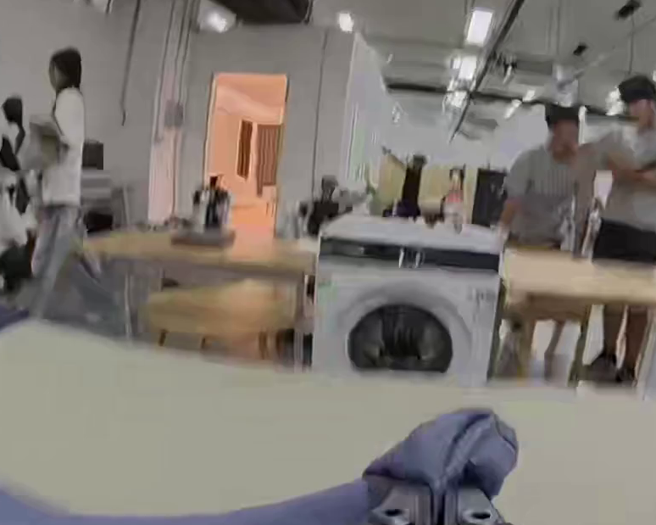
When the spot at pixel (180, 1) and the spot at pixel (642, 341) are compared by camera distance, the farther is the spot at pixel (180, 1).
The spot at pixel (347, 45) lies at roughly 6.19 metres from the camera.
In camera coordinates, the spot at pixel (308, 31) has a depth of 6.24 metres.
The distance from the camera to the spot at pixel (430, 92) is 8.80 metres.
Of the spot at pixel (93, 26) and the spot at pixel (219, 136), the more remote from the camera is the spot at pixel (219, 136).
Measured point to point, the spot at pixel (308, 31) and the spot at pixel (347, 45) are 0.59 metres apart.
